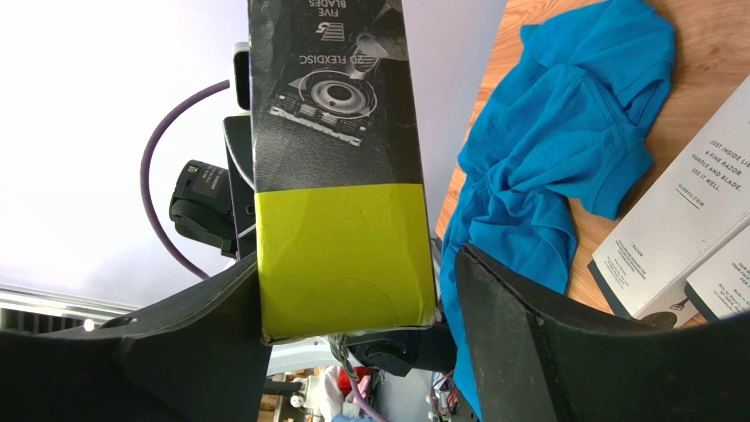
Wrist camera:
If the robot picked up the box at pixel [344, 261], it would carry it to the blue cloth at pixel [553, 148] by moving it to the right in the frame.
The vertical direction in the picture that takes the box at pixel [344, 261] to the blue cloth at pixel [553, 148] is up.
the depth move for the box at pixel [344, 261] to reach the blue cloth at pixel [553, 148], relative to the camera, is farther
